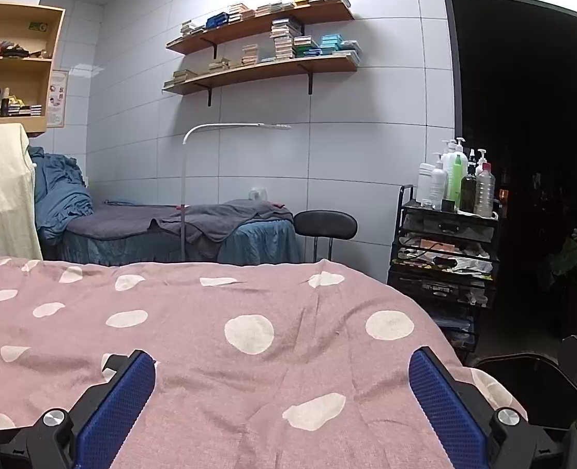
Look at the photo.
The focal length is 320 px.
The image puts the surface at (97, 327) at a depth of 0.405 m.
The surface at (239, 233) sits 1.166 m from the camera.
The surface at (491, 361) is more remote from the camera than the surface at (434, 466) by 0.244 m.
